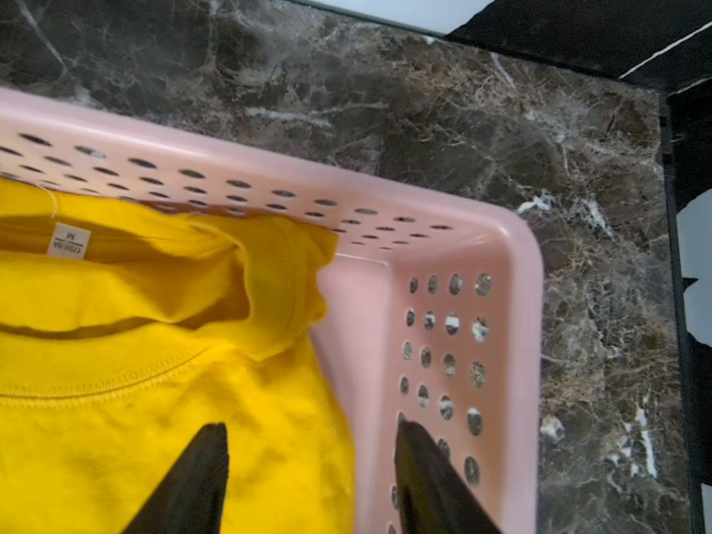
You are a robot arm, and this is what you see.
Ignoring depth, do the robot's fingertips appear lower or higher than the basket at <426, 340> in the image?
In the image, the robot's fingertips appear lower than the basket at <426, 340>.

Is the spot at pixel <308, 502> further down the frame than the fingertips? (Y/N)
Y.

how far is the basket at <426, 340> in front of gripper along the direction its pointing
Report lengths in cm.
6 cm or so.

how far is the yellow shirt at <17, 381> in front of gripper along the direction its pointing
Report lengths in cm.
4 cm or so.

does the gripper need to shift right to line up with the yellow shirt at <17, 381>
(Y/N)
N

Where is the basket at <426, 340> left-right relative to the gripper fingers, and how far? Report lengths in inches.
Best guess: 2 in to the right.

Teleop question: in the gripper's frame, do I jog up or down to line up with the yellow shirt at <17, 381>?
You'd move down.

